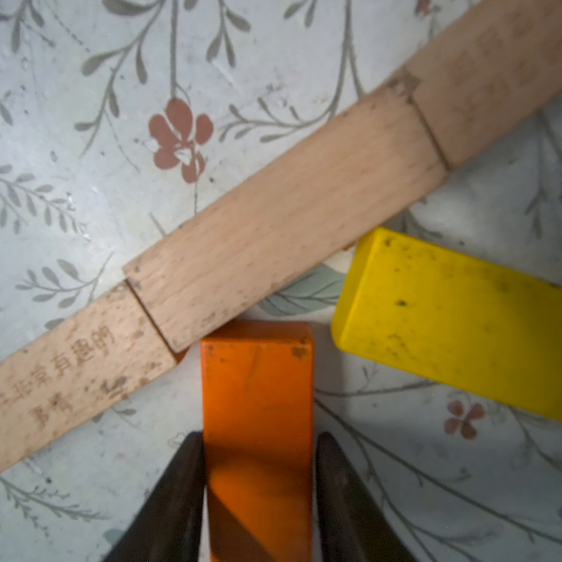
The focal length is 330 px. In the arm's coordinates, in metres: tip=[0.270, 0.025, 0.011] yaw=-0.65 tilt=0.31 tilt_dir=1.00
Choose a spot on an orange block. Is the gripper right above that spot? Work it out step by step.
Orange block: pixel (258, 384)
Where the gripper would land: (264, 452)
Error right in the picture ≈ -0.002 m
Error up in the picture ≈ 0.025 m
Picture right, in the arm's axes = (cos(yaw), sin(yaw)) = (cos(-0.65), sin(-0.65)) = (0.796, -0.605)
Picture up, in the arm's axes = (-sin(yaw), cos(yaw)) = (0.605, 0.796)
Move = error right * picture right + error up * picture up = -0.002 * (0.796, -0.605) + 0.025 * (0.605, 0.796) = (0.014, 0.021) m
Goal = tip + move = (0.270, 0.025) + (0.014, 0.021) = (0.284, 0.046) m
Distance to move = sqrt(0.014^2 + 0.021^2) = 0.025 m
Lined up (within 0.02 m)? 0.025 >= 0.02, so no
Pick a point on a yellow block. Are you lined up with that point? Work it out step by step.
Yellow block: pixel (516, 343)
Where the gripper would land: (264, 452)
Error right in the picture ≈ 0.059 m
Error up in the picture ≈ 0.036 m
Picture right, in the arm's axes = (cos(yaw), sin(yaw)) = (cos(-0.65), sin(-0.65)) = (0.796, -0.605)
Picture up, in the arm's axes = (-sin(yaw), cos(yaw)) = (0.605, 0.796)
Move = error right * picture right + error up * picture up = 0.059 * (0.796, -0.605) + 0.036 * (0.605, 0.796) = (0.069, -0.007) m
Goal = tip + move = (0.270, 0.025) + (0.069, -0.007) = (0.339, 0.018) m
Distance to move = sqrt(0.069^2 + (-0.007)^2) = 0.069 m
Lined up (within 0.02 m)? 0.069 >= 0.02, so no
